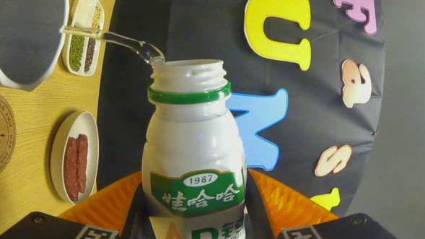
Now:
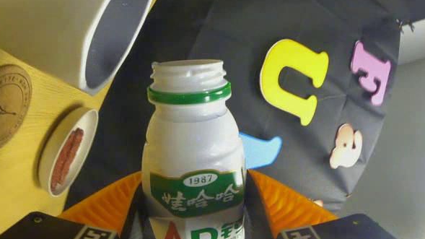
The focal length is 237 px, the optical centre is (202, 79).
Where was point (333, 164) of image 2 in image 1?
[348, 104]
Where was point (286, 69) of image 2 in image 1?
[269, 20]
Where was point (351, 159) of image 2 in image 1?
[364, 94]
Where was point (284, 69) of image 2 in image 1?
[267, 20]
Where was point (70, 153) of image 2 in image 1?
[79, 160]
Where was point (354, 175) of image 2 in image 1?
[373, 111]
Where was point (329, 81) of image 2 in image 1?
[316, 21]
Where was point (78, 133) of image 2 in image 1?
[81, 139]
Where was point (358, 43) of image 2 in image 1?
out of view
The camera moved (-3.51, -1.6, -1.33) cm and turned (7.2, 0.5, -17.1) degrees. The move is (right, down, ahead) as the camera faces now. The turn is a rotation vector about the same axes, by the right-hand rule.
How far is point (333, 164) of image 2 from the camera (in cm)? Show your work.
In image 1: (348, 104)
Lens distortion: too large to triangulate
Estimated depth ≈ 94.2 cm
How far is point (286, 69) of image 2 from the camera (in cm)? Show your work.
In image 1: (269, 20)
Lens distortion: too large to triangulate
Estimated depth ≈ 94.8 cm
